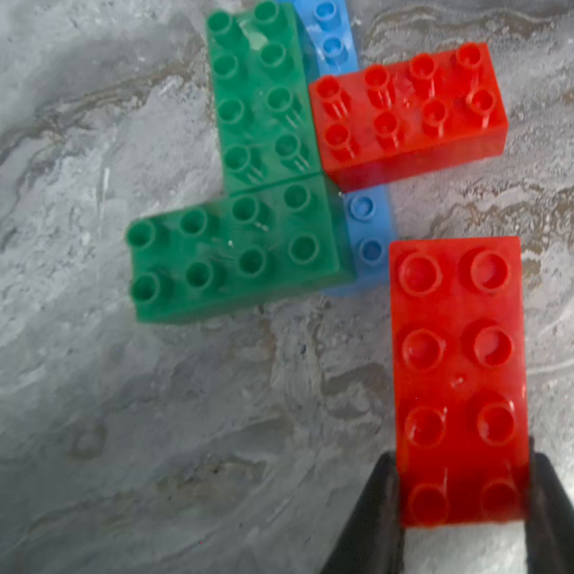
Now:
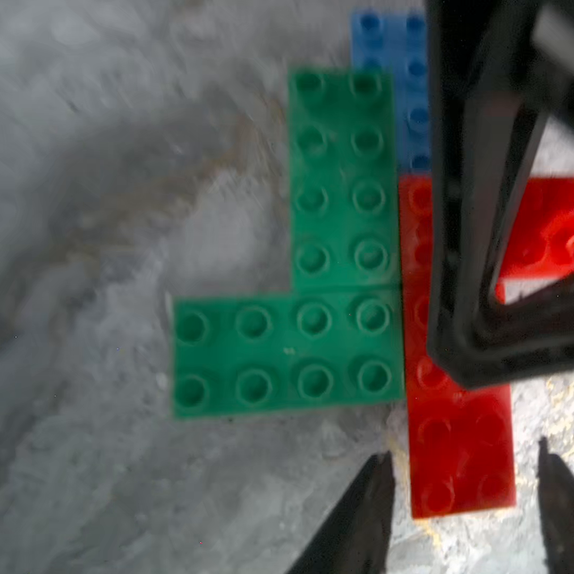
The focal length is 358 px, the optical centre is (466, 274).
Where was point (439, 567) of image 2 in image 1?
[287, 459]
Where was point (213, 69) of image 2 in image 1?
[182, 1]
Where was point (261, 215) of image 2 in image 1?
[193, 114]
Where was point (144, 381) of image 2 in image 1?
[72, 237]
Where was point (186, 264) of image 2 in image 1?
[127, 147]
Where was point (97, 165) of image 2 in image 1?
[81, 67]
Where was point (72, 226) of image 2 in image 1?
[52, 110]
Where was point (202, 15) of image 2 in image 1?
out of view
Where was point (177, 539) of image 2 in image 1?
[63, 377]
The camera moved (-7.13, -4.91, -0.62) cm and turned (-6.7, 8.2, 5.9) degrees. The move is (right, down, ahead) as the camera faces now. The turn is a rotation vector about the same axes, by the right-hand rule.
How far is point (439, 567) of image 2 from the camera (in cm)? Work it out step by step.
In image 1: (287, 459)
Lens distortion: small, but non-square pixels can throw off triangulation
Depth ~ 14.0 cm
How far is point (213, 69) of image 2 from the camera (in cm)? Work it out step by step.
In image 1: (182, 1)
Lens distortion: small, but non-square pixels can throw off triangulation
Depth ~ 14.0 cm
